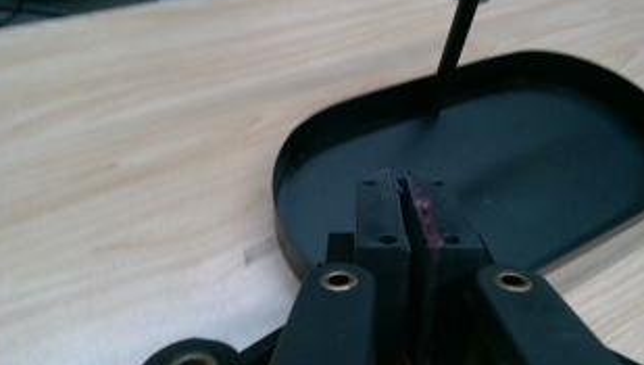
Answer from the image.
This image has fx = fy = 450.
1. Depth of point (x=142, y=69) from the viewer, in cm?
35.3 centimetres
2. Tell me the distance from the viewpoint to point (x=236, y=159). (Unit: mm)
302 millimetres
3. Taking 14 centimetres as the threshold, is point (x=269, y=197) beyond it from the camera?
yep
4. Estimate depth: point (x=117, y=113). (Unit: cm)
32.1 centimetres
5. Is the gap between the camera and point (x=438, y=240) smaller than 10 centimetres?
yep
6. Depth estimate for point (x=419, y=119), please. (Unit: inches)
13.0 inches
